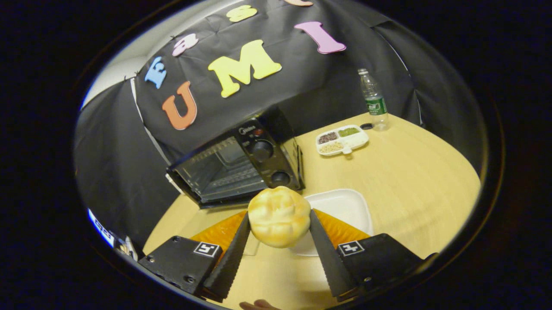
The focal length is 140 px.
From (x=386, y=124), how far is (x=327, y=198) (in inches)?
13.33

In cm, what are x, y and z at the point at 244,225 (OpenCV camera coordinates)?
(-3.0, 7.1, 11.1)

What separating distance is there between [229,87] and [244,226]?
0.728 m

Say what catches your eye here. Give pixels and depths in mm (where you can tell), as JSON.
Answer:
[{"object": "sectioned snack tray", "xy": [342, 140], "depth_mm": 403}, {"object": "wooden desk", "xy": [414, 172]}, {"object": "bread bun", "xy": [279, 216], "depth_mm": 116}, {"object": "white plate", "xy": [345, 207], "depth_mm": 211}, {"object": "water bottle", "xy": [374, 101]}, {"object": "black electric oven", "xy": [235, 165]}]

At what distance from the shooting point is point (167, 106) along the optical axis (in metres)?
0.640

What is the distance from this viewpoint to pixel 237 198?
309mm

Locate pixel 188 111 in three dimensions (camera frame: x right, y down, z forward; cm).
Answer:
(-54.9, -32.9, 68.0)

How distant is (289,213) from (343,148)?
31.4 cm

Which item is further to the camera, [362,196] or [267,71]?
[267,71]

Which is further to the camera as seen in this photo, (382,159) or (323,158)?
(323,158)

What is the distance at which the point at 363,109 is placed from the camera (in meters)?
0.552

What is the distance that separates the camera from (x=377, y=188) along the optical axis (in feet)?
0.683

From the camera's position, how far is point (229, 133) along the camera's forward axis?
0.735ft

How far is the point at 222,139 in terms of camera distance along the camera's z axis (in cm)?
23.2

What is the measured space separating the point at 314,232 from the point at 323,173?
24.5 centimetres

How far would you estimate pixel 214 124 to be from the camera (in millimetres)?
702

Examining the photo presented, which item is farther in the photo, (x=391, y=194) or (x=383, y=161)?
(x=383, y=161)

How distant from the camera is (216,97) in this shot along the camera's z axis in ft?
2.086
